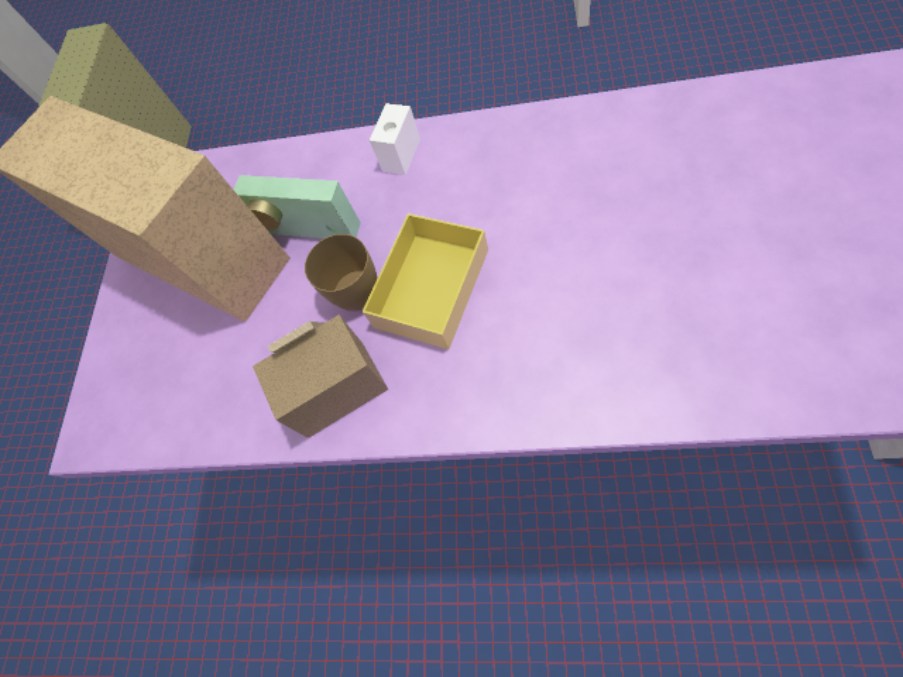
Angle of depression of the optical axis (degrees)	65
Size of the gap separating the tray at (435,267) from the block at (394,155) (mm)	102
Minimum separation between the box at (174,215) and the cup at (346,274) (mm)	77
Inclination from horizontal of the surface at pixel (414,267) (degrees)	0
